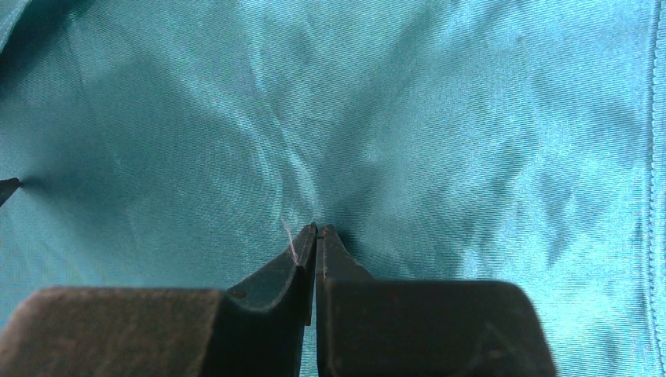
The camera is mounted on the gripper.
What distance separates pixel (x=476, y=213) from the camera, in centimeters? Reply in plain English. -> From where the picture was taken, pixel (x=476, y=213) is about 13.2 cm away.
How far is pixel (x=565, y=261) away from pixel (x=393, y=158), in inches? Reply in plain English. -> A string stretched from pixel (x=565, y=261) to pixel (x=393, y=158) would measure 3.0 in.
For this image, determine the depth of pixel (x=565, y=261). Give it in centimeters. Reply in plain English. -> Measured from the camera, pixel (x=565, y=261) is 12.8 cm away.
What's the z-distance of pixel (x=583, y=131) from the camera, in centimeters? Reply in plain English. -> Pixel (x=583, y=131) has a depth from the camera of 11.5 cm.
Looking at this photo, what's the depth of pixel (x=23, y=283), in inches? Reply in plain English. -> The distance from the camera to pixel (x=23, y=283) is 8.8 in.
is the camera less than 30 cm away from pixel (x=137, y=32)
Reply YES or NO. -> YES
